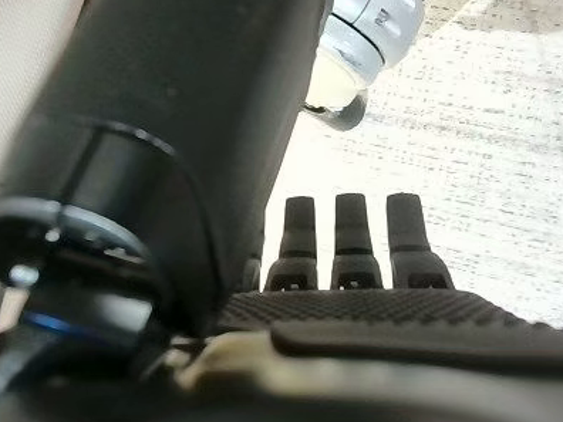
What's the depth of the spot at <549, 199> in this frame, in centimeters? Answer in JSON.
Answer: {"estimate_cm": 58}
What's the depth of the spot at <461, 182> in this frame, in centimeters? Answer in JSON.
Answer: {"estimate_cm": 60}
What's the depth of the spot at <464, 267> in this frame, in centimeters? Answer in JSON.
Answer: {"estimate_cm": 60}
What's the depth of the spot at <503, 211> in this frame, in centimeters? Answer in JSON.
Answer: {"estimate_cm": 59}
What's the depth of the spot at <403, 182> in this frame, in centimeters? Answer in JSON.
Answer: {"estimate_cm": 61}
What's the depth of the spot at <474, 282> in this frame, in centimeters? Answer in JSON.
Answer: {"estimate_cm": 60}
